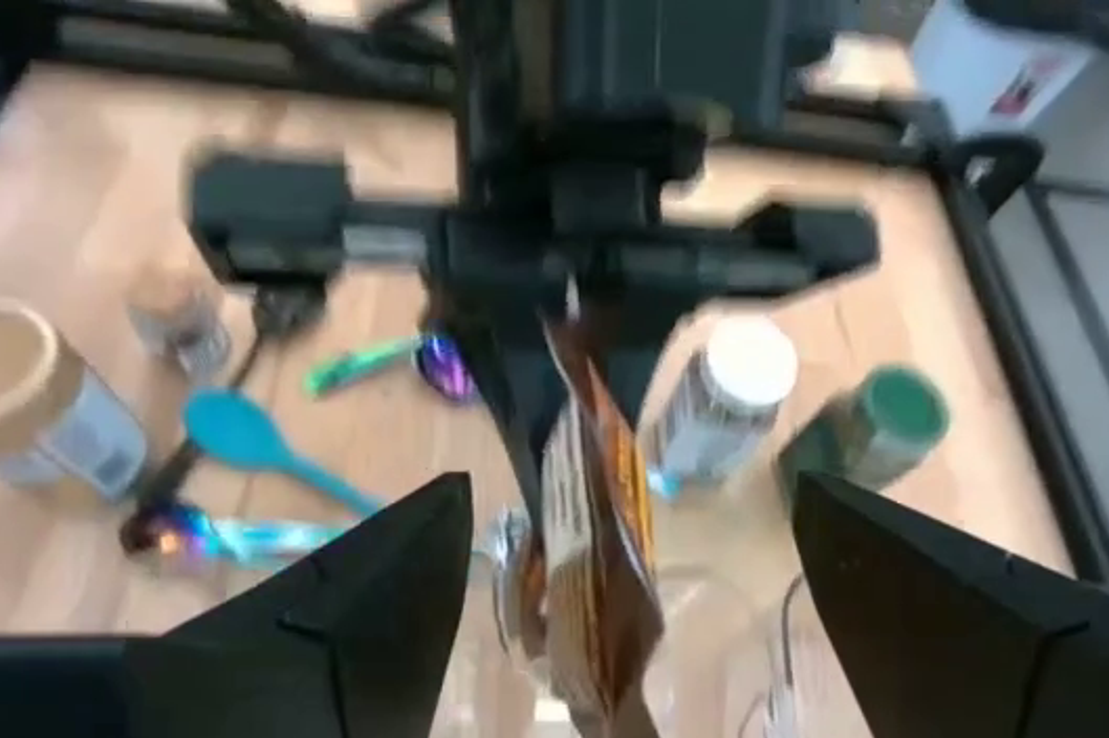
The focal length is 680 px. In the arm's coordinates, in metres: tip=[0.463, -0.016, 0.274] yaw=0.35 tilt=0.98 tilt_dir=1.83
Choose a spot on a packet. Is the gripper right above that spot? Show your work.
Packet: at (594, 523)
Going straight down, the gripper lands at: (605, 548)
Offset right in the picture ≈ -0.002 m
Offset up in the picture ≈ 0.005 m
Picture right, in the arm's axes = (cos(yaw), sin(yaw)) = (cos(0.35), sin(0.35)) = (0.939, 0.343)
Picture up, in the arm's axes = (-sin(yaw), cos(yaw)) = (-0.343, 0.939)
Move = offset right * picture right + offset up * picture up = -0.002 * (0.939, 0.343) + 0.005 * (-0.343, 0.939) = (-0.004, 0.004) m
Target = tip + move = (0.463, -0.016) + (-0.004, 0.004) = (0.459, -0.012) m
Length of the move = sqrt((-0.004)^2 + 0.004^2) = 0.006 m
Lined up (within 0.02 m)? 0.006 < 0.02, so yes
